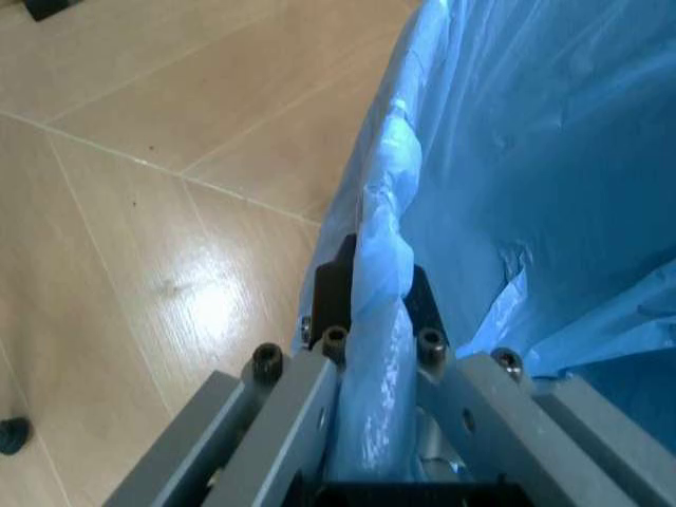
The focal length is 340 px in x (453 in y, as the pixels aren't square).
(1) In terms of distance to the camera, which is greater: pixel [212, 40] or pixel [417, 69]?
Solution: pixel [212, 40]
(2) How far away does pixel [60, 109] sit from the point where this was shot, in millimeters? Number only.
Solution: 506
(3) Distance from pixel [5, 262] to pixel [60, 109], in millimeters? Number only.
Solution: 181
